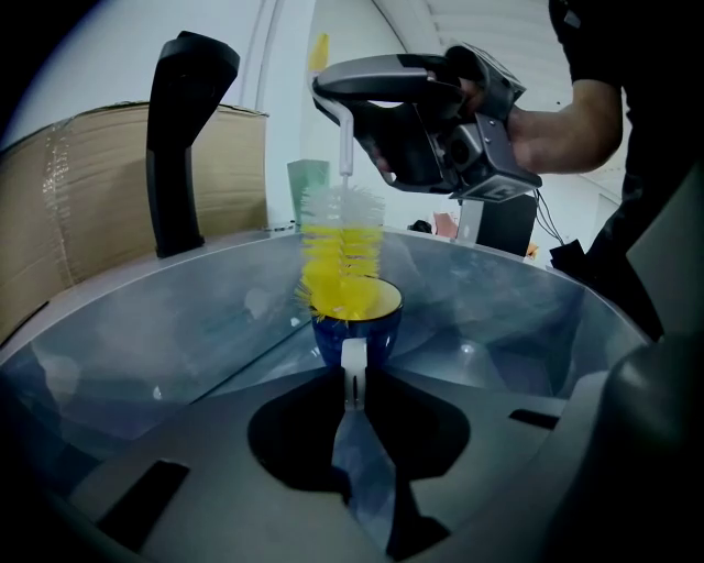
**Question:** please estimate depth for the cup located at 355,326
Give it in millimeters. Number only.
**Answer:** 119

**Question:** Estimate how far from the lens the point at 248,334 is. Give it in millimeters. Number only.
**Answer:** 158

**Question:** Along the viewing direction, how far away is the point at 475,210, in millimeters? Number only.
**Answer:** 868

**Question:** Hey, which is nearer the camera, the point at 470,246 or the point at 448,310?
**Answer:** point at 470,246

**Question:** How much farther into the scene does the point at 245,178 lie than the point at 487,274, in millimeters? Number only.
**Answer:** 49

**Question:** Please give distance of the point at 475,210 from the cup located at 355,326. Give it in millimeters. Number only.
**Answer:** 1186

**Question:** For this image, determine the depth of the point at 330,158. Give it in millimeters. Number only.
**Answer:** 639

